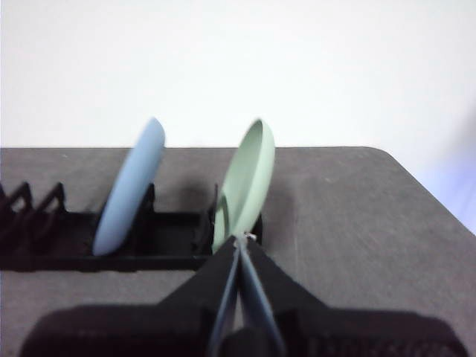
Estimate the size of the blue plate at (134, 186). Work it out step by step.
True size ≈ 18.0 cm
Edges: (97, 256), (161, 126)
Apparent size = √((161 − 97)² + (256 − 126)²) = 145 px
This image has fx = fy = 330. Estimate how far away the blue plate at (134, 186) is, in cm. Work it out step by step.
Depth = focal length × true size / apparent size = 330 × 18.0 / 145 = 41.0 cm
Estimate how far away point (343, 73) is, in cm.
75.6
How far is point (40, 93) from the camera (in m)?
0.73
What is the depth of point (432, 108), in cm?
80.0
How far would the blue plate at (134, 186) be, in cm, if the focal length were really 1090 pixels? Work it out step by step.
Depth = focal length × true size / apparent size = 1090 × 18.0 / 145 = 135.3 cm
